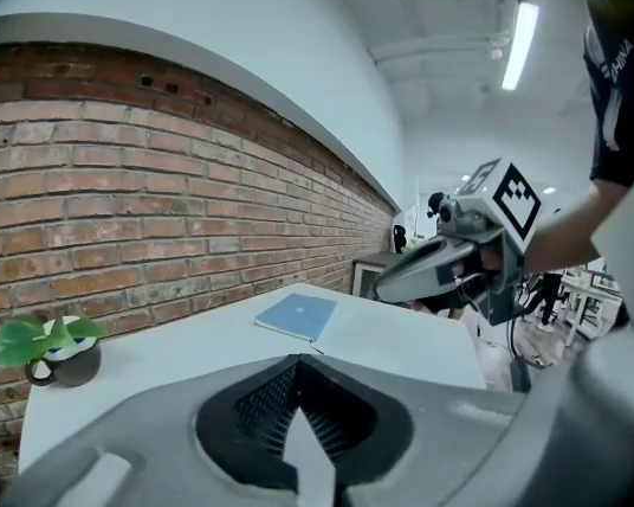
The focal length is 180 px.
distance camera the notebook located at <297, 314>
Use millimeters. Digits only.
438
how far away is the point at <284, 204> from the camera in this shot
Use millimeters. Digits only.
762
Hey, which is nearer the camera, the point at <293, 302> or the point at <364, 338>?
point at <364, 338>
